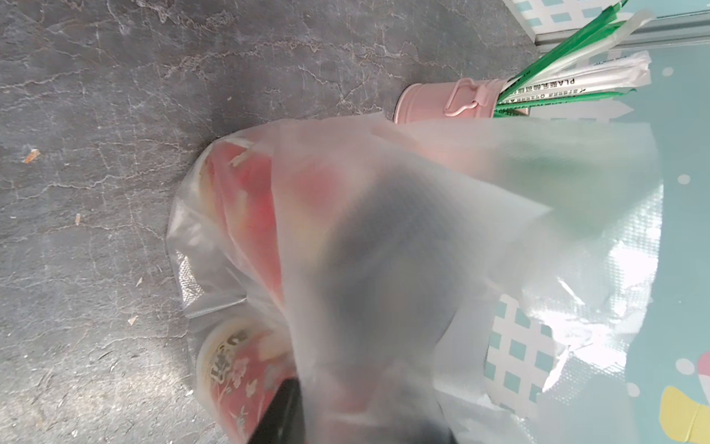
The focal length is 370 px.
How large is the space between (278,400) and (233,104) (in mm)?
232

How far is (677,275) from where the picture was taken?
595 mm

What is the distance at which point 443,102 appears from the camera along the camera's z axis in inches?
14.62

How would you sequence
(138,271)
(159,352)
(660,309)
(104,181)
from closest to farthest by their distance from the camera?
(104,181)
(138,271)
(159,352)
(660,309)

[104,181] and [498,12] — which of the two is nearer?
[104,181]

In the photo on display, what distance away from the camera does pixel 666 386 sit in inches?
23.65

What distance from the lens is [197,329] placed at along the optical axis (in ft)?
0.907

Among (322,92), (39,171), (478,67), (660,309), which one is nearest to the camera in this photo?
(39,171)

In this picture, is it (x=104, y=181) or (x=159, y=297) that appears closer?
(x=104, y=181)

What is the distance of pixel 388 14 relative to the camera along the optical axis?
0.374 m

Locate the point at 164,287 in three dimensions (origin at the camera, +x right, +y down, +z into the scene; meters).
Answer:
(-0.133, 0.042, 0.260)

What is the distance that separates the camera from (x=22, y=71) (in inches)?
7.25

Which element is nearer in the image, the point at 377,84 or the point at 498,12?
the point at 377,84

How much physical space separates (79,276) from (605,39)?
418 mm

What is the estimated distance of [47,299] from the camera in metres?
0.213

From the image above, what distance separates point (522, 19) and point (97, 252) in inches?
28.40

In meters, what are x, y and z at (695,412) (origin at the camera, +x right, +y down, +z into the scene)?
(0.505, 0.263, 0.579)

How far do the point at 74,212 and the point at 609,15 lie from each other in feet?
1.206

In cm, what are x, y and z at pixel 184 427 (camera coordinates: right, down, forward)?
(-13.0, 14.6, 29.2)

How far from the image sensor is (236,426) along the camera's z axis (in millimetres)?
209

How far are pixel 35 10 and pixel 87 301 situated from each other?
15.5cm

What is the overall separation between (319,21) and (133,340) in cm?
27.4

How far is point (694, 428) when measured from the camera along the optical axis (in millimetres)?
578
